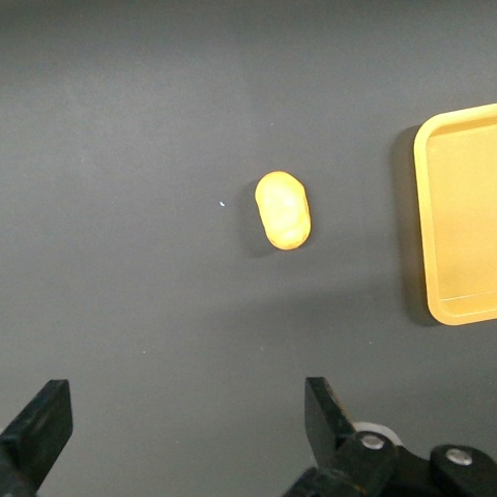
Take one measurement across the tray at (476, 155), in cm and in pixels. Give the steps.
Actual size ≈ 26.1 cm
Edge pixels: (478, 107), (478, 320)
Size in the image = 320 − 107 = 213 px
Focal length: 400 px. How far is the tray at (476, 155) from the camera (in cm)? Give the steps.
Depth = focal length × actual size ÷ size in the image = 400 × 26.1 ÷ 213 = 49.0 cm
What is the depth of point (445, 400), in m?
0.556
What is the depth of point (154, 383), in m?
0.550
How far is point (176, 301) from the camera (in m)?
0.529
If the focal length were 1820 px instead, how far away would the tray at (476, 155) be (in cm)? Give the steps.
Depth = focal length × actual size ÷ size in the image = 1820 × 26.1 ÷ 213 = 223.0 cm
